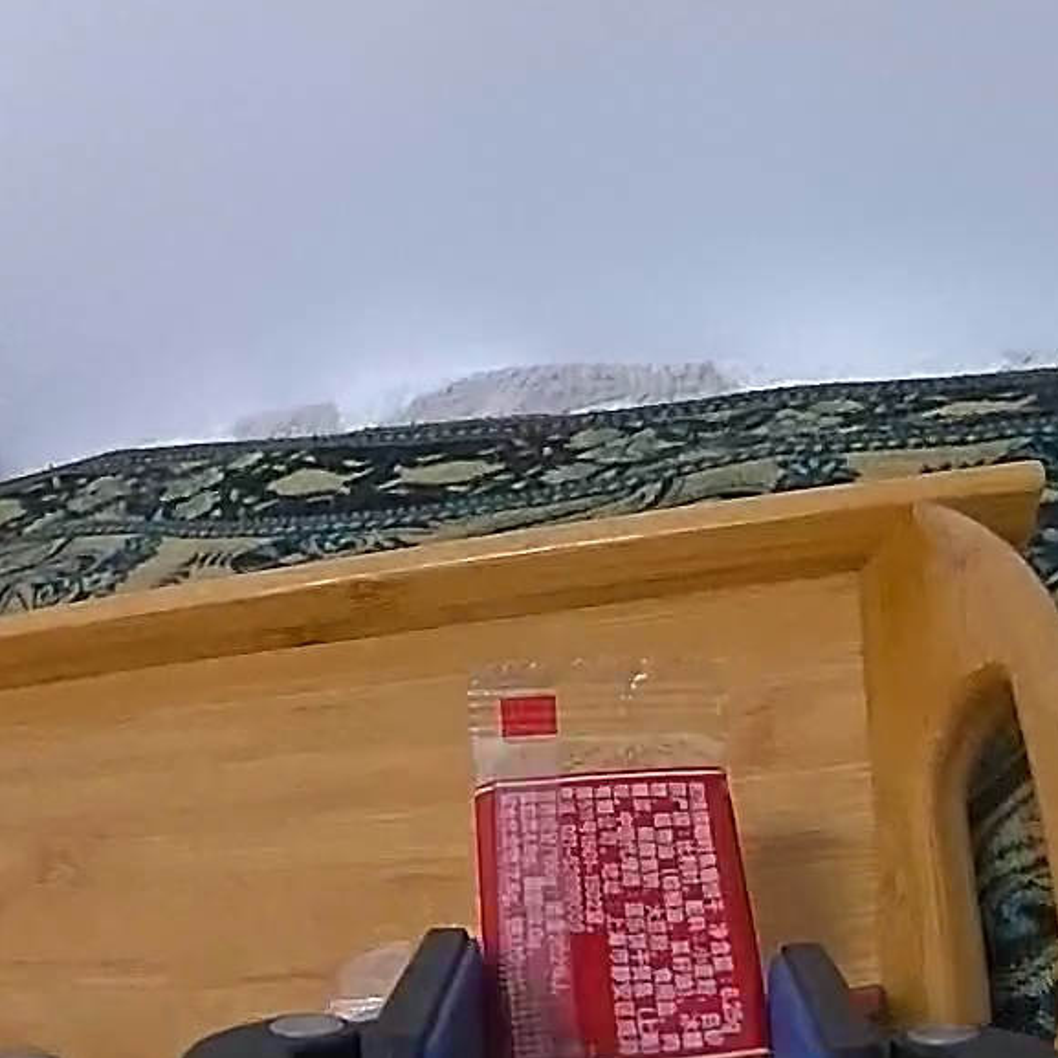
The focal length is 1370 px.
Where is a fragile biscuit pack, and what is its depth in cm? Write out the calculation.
Location: (618, 919)
Edges: (481, 920), (747, 894)
Size in the image = sqrt((747 - 481)**2 + (920 - 894)**2) = 267 px
True size ~ 3.0 cm
Depth = focal length * true size / size in the image = 1370 * 3.0 / 267 = 15.4 cm
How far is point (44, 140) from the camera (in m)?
0.52
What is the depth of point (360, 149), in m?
0.50
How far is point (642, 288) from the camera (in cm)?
50.8
